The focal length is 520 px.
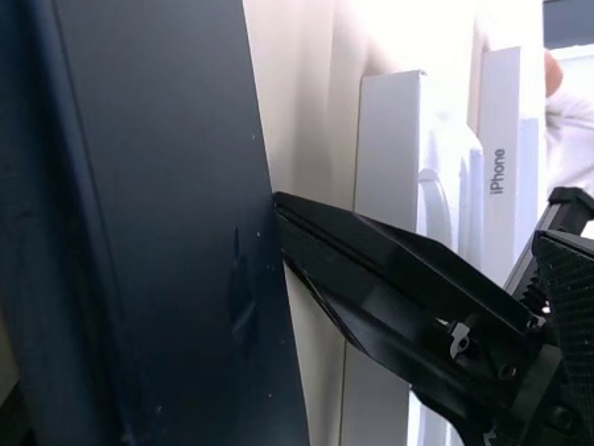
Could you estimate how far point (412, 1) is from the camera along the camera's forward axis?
8.43 inches

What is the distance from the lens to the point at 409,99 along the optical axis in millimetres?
159

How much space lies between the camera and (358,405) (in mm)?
157

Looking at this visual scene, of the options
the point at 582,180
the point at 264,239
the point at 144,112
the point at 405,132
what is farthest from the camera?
the point at 582,180

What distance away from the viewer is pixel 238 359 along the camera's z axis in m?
0.09

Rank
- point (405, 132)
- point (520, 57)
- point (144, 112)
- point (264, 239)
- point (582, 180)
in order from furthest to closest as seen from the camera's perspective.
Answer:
point (582, 180) > point (520, 57) > point (405, 132) > point (264, 239) > point (144, 112)

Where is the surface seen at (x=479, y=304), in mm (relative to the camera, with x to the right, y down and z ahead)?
(45, 20, 126)

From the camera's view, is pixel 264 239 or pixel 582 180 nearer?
pixel 264 239

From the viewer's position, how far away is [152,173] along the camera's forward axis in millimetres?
67

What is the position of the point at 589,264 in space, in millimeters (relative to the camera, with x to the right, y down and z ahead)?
(45, 6, 78)

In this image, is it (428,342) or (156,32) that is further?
(428,342)

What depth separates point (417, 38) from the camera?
8.62 inches

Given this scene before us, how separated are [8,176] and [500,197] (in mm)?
284

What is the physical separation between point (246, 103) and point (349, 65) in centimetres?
7.4

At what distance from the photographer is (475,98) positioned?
0.31 metres

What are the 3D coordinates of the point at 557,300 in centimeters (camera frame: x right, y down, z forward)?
(4.7, 1.4, 9.1)

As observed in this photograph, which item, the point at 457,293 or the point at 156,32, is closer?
the point at 156,32

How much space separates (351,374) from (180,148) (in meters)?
0.11

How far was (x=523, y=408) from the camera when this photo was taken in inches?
4.74

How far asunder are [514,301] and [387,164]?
57 millimetres

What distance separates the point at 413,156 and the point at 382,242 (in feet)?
0.15

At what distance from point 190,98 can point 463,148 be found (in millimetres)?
168

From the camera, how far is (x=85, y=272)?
0.05 meters
